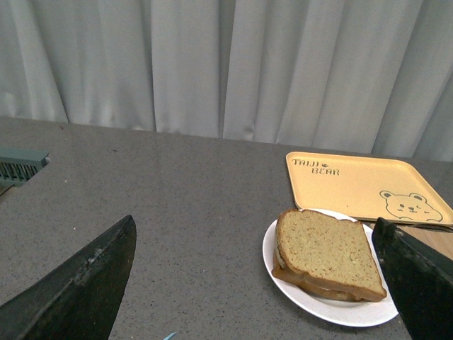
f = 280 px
Give the distance from the end effector fingertips to the top slice. (Unit: centimetres) A rough figure will do. Leave out the unit. -> 31
The plate at column 354, row 314, relative to the gripper: left side or right side? -> right
